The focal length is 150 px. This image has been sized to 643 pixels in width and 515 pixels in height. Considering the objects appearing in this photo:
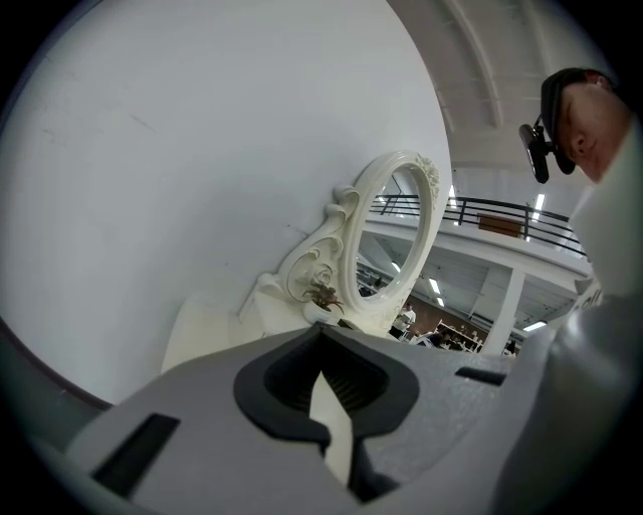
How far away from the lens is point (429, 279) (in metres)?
3.817

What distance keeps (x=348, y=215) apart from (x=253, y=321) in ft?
1.042

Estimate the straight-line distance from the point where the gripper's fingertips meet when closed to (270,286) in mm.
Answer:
235

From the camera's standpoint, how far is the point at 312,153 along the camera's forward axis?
0.319 m

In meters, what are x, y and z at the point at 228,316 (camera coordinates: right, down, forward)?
(-0.211, 0.144, 0.300)

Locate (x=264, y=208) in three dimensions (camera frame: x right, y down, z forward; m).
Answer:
(-0.118, -0.095, 0.301)

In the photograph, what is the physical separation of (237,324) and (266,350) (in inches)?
11.53

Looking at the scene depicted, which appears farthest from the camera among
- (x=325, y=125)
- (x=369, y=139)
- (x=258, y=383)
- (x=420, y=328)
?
(x=420, y=328)

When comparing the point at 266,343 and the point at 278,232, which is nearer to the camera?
the point at 266,343

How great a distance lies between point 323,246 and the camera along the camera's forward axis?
360mm

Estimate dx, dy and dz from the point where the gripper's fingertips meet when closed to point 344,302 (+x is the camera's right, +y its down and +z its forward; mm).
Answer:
(67, 101, 351)

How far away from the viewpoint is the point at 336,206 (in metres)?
0.354

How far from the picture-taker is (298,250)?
34.4 cm

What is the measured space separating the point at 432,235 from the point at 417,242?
152 mm

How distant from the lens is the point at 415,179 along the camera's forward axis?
0.581m

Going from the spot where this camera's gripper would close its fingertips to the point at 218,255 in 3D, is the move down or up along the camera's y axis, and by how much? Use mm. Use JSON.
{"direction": "up", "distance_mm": 49}

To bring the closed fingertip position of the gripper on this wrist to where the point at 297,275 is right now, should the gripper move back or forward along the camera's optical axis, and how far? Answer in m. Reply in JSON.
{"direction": "forward", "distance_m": 0.229}

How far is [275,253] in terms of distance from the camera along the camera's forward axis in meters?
0.341

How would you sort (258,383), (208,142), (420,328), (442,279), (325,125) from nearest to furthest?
(258,383)
(208,142)
(325,125)
(442,279)
(420,328)

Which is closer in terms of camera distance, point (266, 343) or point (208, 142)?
point (266, 343)

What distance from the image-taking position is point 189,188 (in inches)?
8.31

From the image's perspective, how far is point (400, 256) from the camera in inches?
155.39

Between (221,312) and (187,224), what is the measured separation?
0.202 m

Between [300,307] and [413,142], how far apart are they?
2.583 ft

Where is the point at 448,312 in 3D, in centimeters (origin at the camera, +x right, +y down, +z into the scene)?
(437.2, 200.6, 405.0)

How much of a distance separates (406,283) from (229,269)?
70.8 centimetres

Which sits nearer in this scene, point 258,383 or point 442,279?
point 258,383
